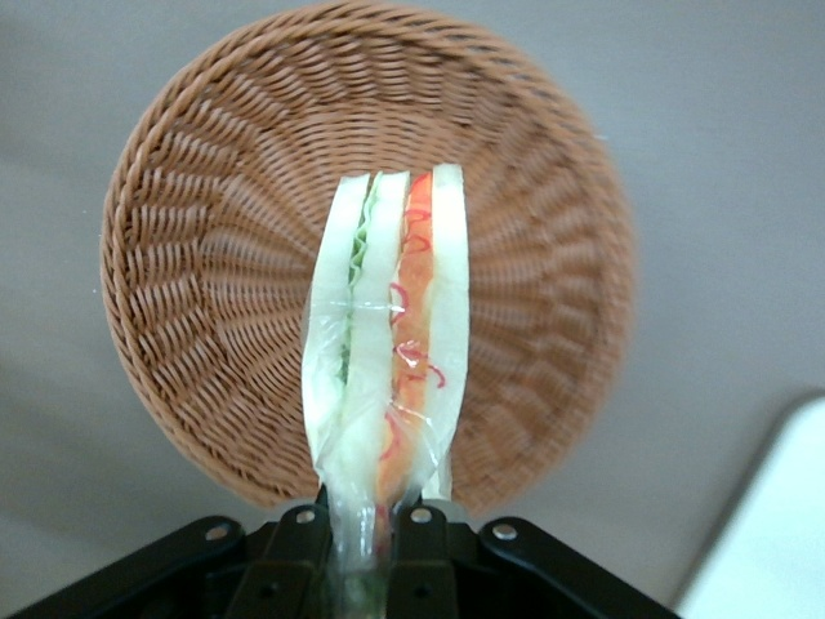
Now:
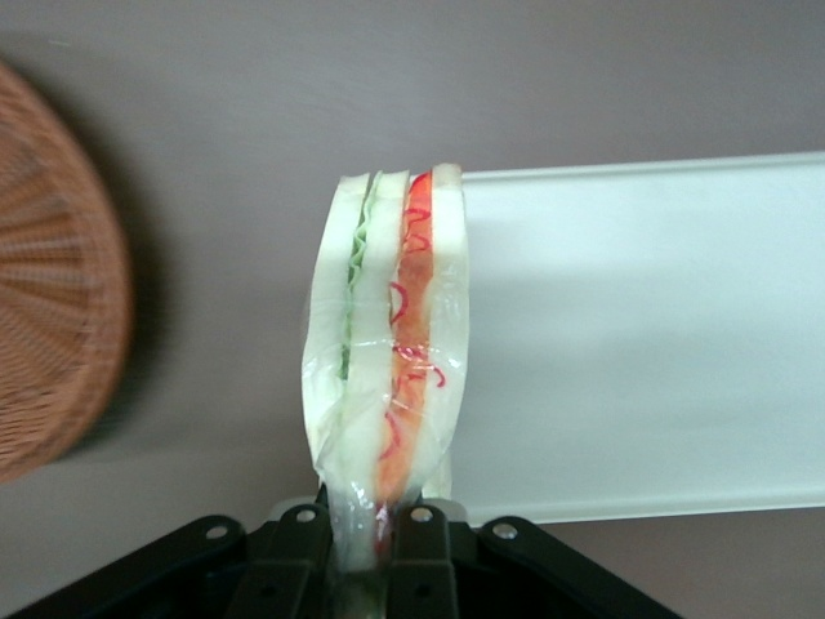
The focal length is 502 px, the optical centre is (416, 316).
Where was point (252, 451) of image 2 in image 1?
hidden
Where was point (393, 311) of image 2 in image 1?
moved
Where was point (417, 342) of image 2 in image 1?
moved
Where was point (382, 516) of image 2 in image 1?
moved
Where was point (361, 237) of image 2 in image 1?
moved
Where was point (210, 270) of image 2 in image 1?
[618, 395]
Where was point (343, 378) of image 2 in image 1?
moved
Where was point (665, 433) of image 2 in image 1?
out of view
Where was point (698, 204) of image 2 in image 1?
out of view
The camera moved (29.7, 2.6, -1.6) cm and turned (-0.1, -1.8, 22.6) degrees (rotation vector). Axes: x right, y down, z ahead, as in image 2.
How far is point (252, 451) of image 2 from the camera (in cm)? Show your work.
Same point in image 1: hidden, so can't triangulate
Depth by eye: about 37.9 cm
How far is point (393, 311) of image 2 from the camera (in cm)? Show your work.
Same point in image 1: it moved, so can't triangulate
Depth by eye: about 14.5 cm
